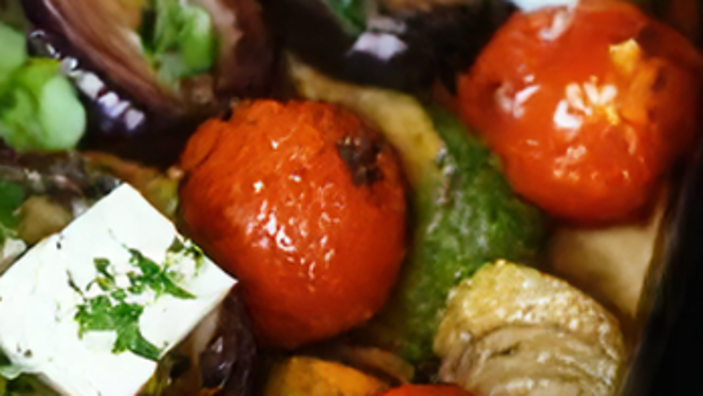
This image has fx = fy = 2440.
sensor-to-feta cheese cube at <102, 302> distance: 307 mm.
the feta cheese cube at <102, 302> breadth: 22 mm.
